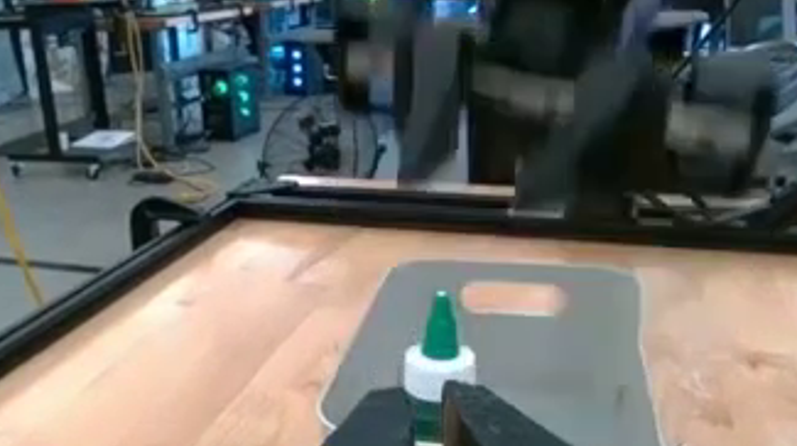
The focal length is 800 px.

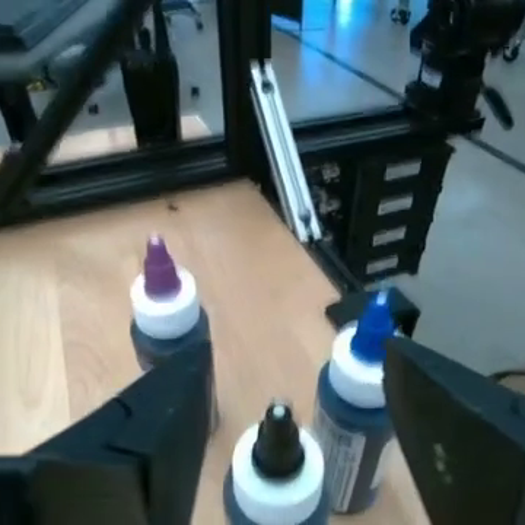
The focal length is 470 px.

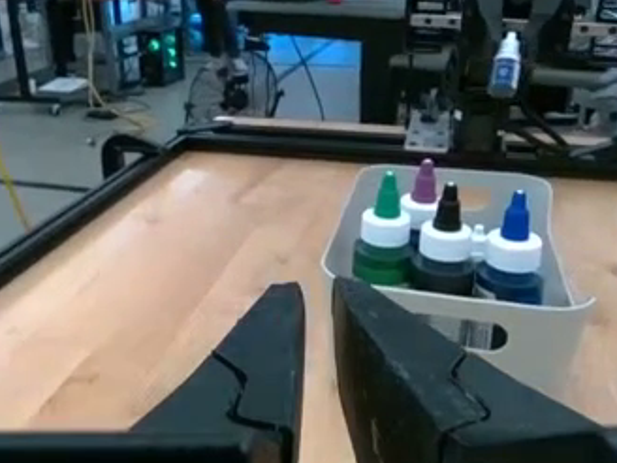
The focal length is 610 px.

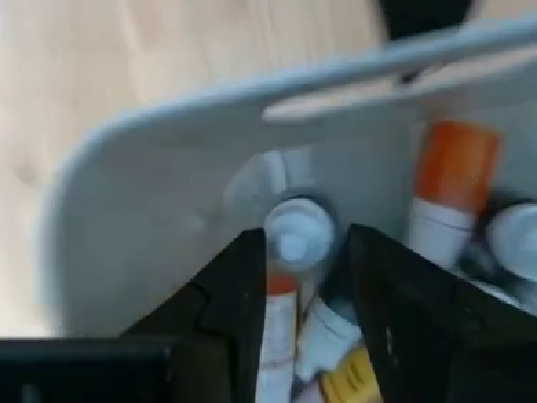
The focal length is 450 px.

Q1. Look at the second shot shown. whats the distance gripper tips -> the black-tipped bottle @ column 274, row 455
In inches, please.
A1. 1.4 in.

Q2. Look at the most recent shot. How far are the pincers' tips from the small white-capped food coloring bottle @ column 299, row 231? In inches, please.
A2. It's 0.5 in.

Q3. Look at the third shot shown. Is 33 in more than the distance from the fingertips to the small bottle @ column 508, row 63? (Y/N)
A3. Y

